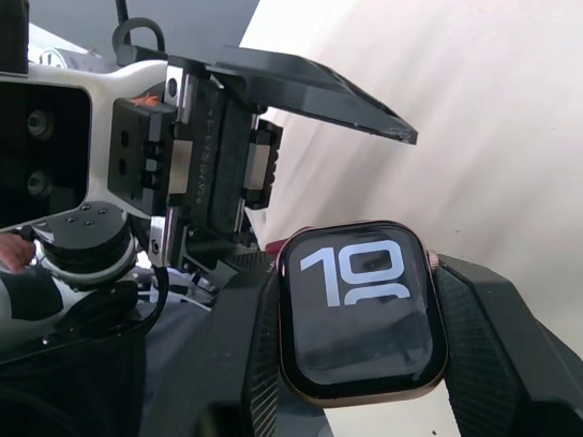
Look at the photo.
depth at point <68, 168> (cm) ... 13
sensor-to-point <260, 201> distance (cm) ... 17
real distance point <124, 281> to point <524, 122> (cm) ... 29
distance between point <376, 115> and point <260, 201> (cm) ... 7
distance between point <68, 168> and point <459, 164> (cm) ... 16
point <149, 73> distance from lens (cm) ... 15
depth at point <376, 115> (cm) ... 12
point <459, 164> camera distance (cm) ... 20
